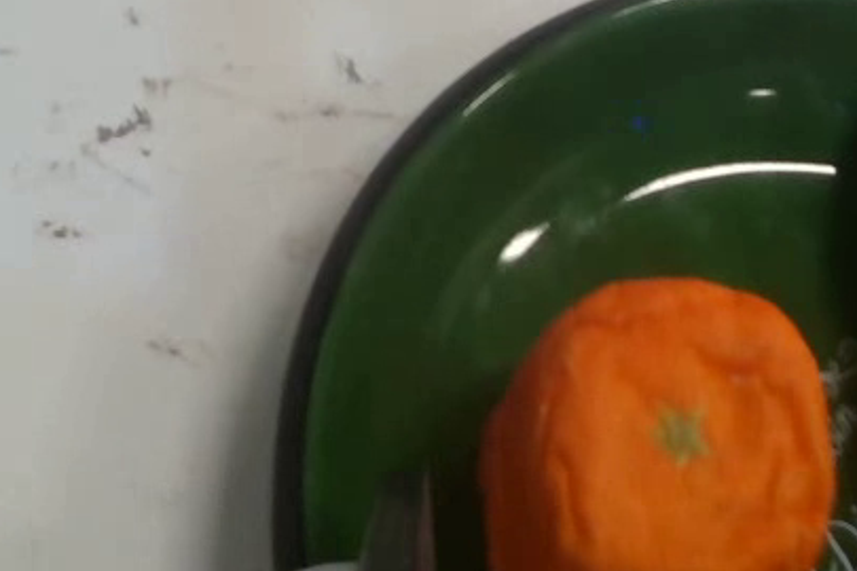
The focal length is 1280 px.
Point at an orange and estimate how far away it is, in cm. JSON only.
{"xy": [663, 470], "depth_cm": 19.7}
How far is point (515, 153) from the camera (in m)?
0.253
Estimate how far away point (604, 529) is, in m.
0.193
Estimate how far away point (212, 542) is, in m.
0.231
